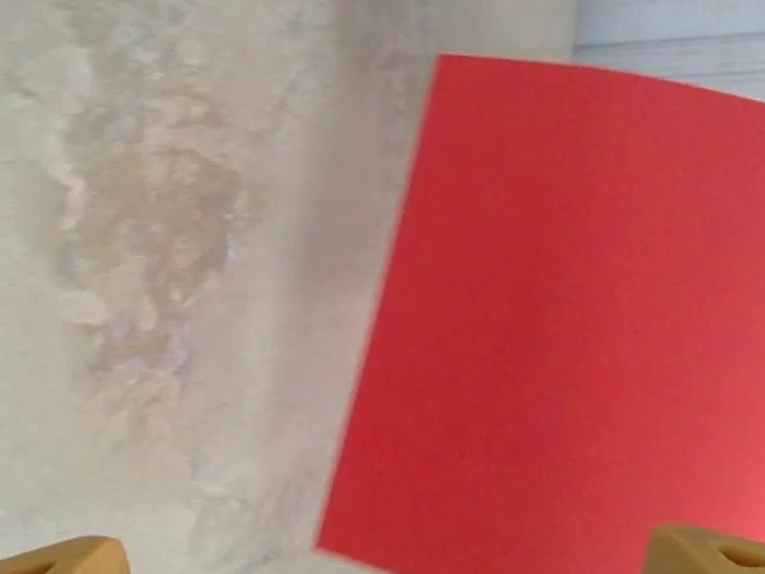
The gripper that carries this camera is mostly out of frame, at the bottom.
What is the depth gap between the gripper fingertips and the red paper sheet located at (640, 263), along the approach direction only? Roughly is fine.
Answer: 141 mm
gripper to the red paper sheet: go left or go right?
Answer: Right
